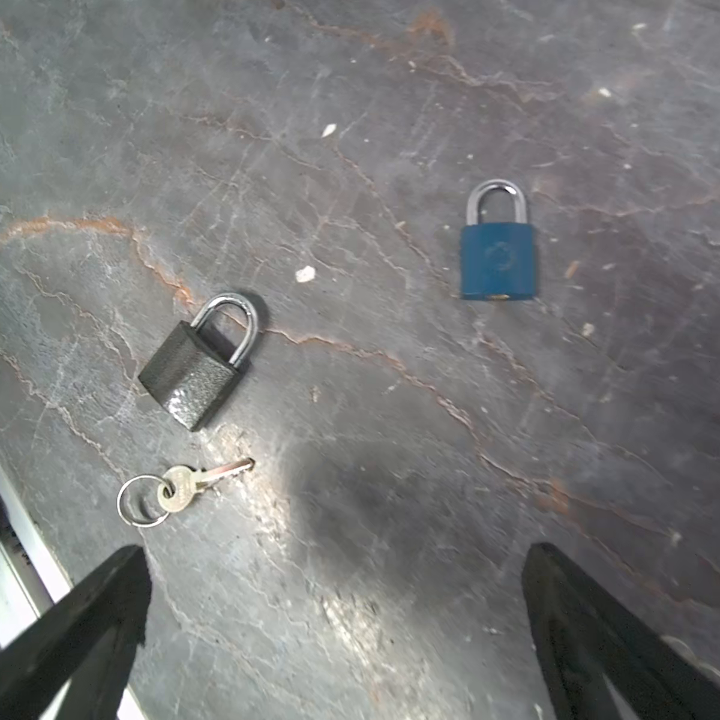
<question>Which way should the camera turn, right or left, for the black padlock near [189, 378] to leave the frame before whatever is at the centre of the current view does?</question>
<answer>right</answer>
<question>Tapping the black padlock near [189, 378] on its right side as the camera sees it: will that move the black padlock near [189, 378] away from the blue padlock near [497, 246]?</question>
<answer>yes</answer>
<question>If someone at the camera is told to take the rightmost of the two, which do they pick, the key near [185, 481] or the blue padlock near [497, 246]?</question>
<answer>the blue padlock</answer>
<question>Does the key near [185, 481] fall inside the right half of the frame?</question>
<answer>no</answer>
